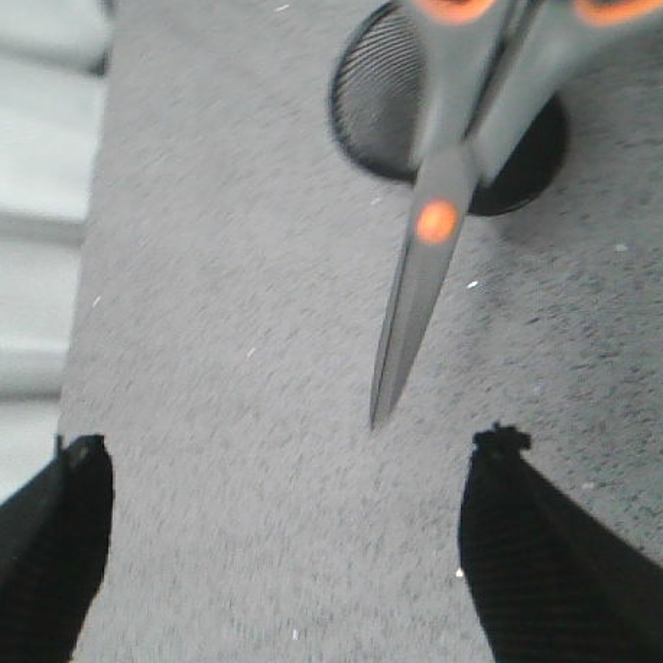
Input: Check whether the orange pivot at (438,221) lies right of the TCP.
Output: Yes.
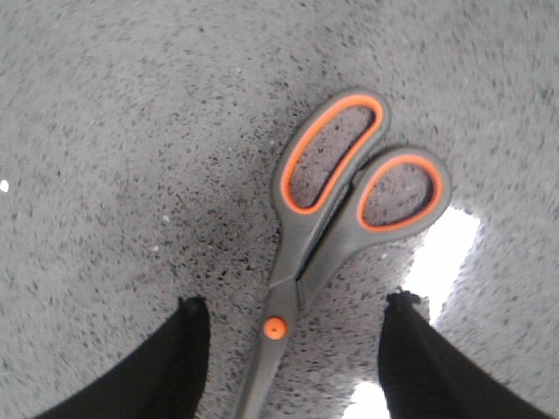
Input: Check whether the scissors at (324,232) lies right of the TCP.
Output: Yes.
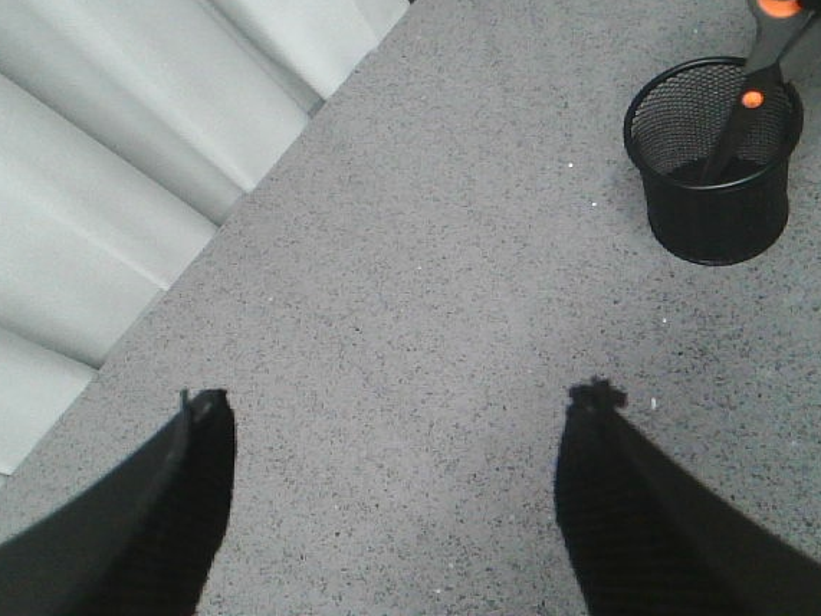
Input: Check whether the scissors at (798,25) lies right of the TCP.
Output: Yes.
